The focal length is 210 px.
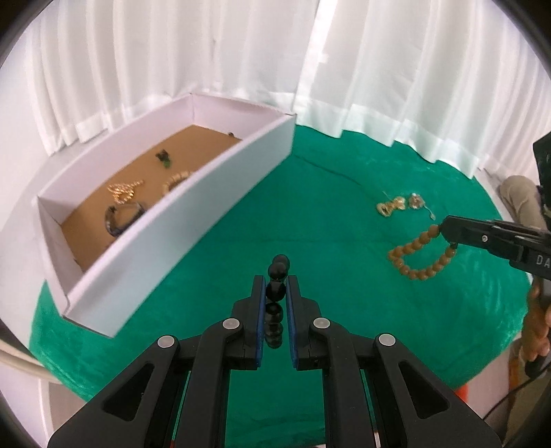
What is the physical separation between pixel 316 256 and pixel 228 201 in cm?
16.0

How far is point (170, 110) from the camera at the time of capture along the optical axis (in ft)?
1.396

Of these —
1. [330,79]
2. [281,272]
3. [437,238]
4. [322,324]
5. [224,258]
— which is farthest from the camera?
[330,79]

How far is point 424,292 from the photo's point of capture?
275 mm

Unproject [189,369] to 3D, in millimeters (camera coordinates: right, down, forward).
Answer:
(-32, 54, 63)

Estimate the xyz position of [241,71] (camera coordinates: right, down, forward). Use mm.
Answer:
(-87, -425, 459)

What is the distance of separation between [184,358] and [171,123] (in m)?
0.555

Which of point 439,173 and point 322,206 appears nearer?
point 322,206

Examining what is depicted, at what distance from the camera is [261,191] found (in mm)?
375

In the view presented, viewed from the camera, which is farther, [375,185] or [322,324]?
[375,185]

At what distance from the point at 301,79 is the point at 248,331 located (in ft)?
1.908

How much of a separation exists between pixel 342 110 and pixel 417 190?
278 millimetres

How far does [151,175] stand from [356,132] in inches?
22.26

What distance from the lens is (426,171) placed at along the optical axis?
0.489m

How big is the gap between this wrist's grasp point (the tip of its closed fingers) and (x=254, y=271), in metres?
0.159

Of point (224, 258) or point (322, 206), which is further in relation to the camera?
point (322, 206)

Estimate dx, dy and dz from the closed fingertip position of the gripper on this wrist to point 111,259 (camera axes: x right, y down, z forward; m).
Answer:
(-0.163, -0.003, 0.035)

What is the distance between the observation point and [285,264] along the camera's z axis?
0.128m

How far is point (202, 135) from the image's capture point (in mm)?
481

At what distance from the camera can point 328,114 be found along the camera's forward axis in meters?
0.493

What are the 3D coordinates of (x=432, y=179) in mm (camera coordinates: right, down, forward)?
(453, -139, 469)

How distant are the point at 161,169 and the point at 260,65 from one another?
1.230ft

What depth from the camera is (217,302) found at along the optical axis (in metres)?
0.255

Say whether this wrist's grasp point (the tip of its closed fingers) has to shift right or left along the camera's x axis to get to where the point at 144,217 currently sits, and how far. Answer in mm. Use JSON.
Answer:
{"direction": "left", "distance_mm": 139}

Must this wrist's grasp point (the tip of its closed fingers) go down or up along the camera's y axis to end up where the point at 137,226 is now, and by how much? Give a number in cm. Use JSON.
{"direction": "up", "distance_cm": 3.6}

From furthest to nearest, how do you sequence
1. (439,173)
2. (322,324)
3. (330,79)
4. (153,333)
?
(439,173) → (330,79) → (153,333) → (322,324)

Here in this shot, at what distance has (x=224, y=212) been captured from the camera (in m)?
0.332
